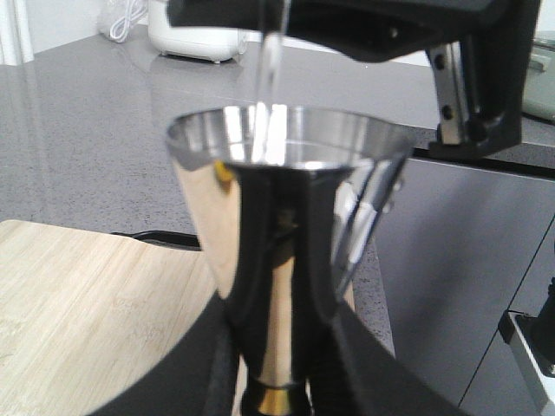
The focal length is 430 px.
### Calculate the distance from pixel (152, 355) to pixel (533, 292).
A. 1.22 m B. 0.86 m C. 1.71 m
B

### What distance is pixel (421, 227) from the camera at?
A. 1.42 m B. 0.50 m C. 0.84 m
C

### How far do you reckon pixel (218, 68) is from pixel (205, 329)?
A. 2.01 m B. 1.35 m C. 3.00 m D. 0.91 m
D

### Where along the depth axis is pixel (457, 92), counting from the camera?
A. 0.27 m B. 0.12 m C. 0.06 m
B

